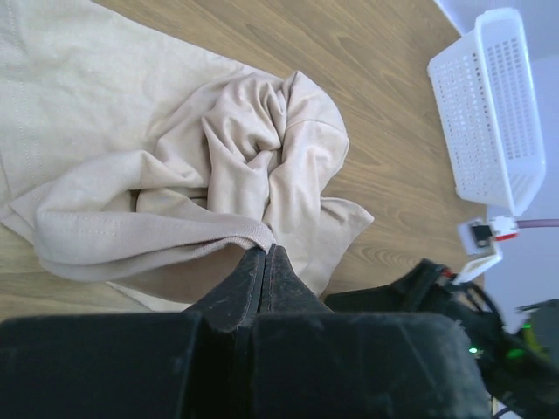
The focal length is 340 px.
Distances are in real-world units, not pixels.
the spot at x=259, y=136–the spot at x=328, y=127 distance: 8.3 cm
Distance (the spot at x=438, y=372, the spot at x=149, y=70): 32.4 cm
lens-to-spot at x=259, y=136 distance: 29.7 cm
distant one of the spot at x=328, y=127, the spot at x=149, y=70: the spot at x=328, y=127
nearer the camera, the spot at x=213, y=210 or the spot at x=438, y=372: the spot at x=438, y=372
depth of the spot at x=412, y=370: 3.1 cm
